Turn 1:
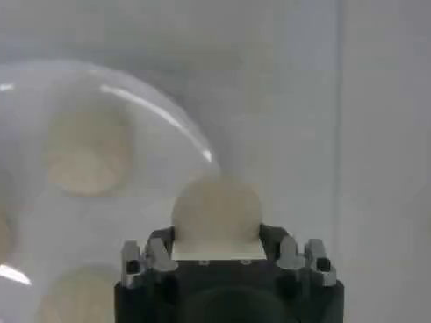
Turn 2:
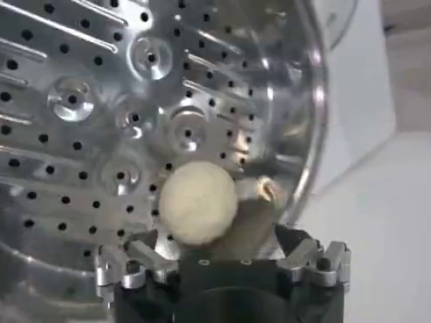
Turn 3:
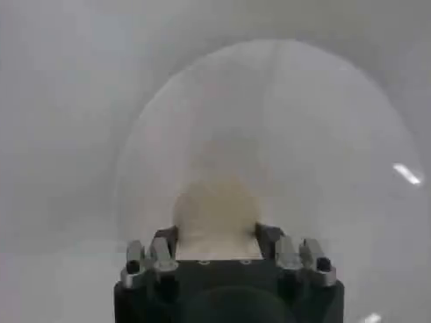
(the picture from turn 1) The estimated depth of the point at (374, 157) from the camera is 42.7 cm.
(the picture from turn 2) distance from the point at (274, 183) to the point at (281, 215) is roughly 3.7 cm
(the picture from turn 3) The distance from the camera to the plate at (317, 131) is 29.1 cm.
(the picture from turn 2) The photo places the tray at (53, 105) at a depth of 21.2 cm.
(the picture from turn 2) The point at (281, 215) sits 25.3 cm from the camera.
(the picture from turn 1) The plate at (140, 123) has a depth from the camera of 28.5 cm.
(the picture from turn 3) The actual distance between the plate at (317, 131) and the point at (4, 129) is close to 29.2 cm.
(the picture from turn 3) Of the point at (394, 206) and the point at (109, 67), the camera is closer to the point at (109, 67).
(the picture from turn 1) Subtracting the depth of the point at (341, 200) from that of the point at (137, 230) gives -10.8 cm.
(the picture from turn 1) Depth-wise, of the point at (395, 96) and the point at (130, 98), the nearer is the point at (130, 98).
